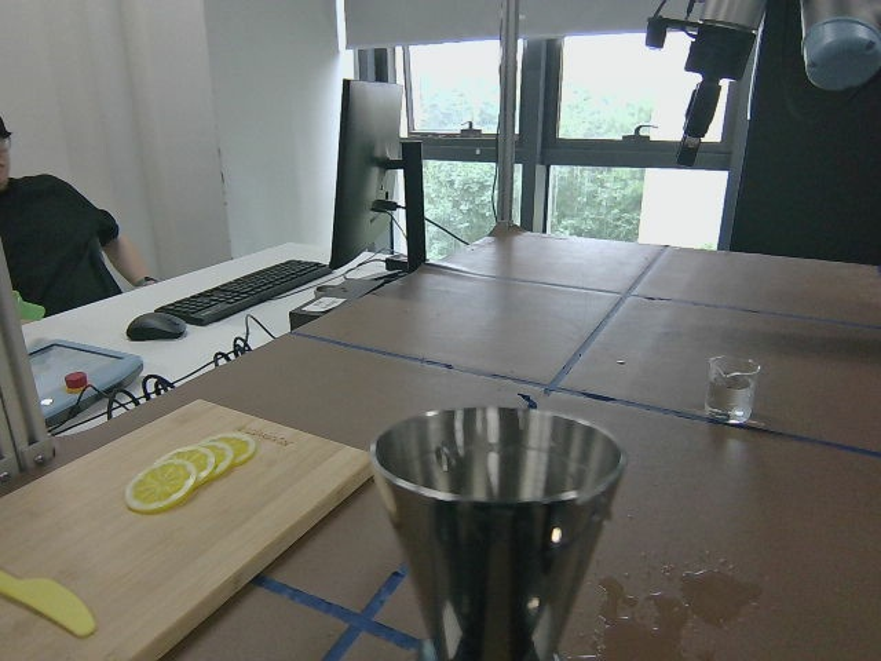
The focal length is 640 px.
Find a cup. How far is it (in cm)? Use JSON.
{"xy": [733, 375], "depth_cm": 66.2}
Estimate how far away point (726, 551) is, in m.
0.49
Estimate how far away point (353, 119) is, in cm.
105.6
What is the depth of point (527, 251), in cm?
138.5
